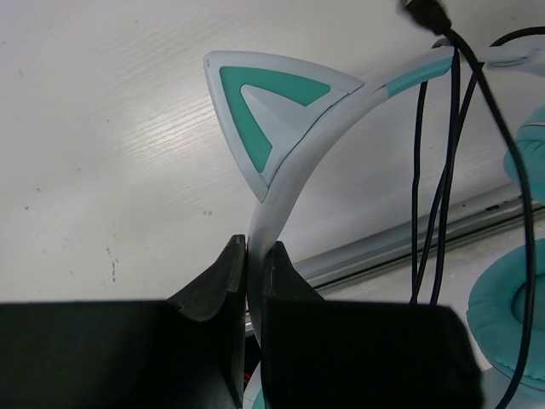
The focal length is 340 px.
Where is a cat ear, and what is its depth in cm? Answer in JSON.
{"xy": [269, 98], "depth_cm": 10.9}
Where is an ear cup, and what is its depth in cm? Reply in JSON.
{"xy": [530, 135], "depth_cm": 14.5}
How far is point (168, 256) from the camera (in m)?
0.35
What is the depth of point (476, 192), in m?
0.31
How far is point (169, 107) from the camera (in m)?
0.30
